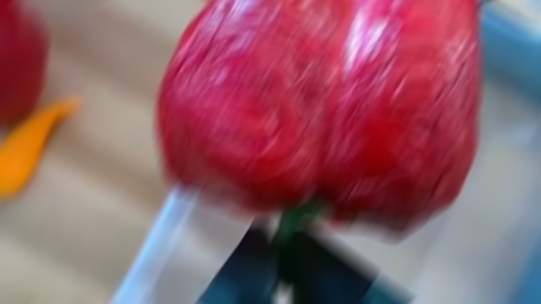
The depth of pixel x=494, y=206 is 222 millimeters.
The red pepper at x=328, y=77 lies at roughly 88 millimeters from the camera.
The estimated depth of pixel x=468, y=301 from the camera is 220 millimeters.
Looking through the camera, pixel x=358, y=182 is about 86 millimeters away.
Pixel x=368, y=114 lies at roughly 86 millimeters from the camera.
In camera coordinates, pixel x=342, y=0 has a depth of 93 millimeters.
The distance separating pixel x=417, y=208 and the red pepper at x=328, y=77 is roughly 32 millimeters.
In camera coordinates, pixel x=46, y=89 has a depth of 196 millimeters.
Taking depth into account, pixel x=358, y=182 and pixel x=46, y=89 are 167 millimeters apart.
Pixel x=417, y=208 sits 89 millimeters from the camera.
